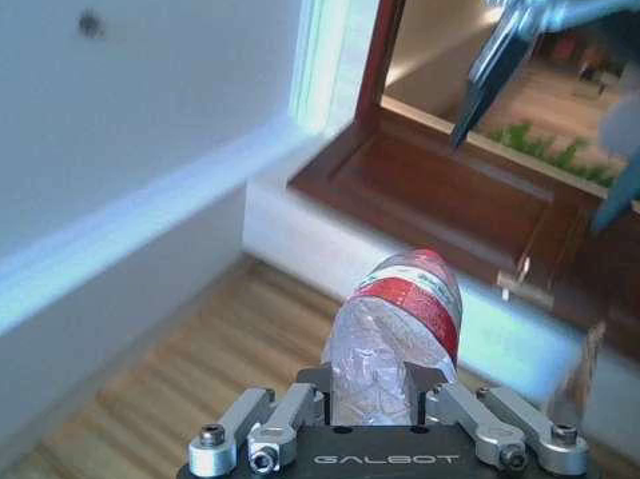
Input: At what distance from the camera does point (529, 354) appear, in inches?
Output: 65.7 inches.
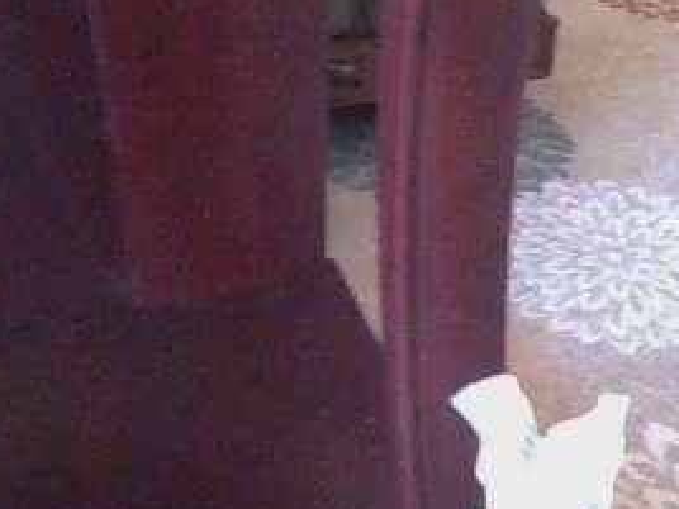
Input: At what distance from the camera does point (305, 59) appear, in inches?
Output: 33.3 inches.
